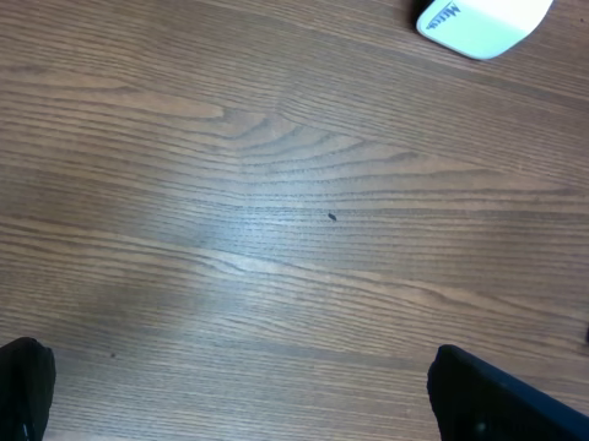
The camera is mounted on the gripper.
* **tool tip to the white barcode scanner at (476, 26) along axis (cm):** 31.3
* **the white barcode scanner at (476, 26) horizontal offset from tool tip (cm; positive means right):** +20.8
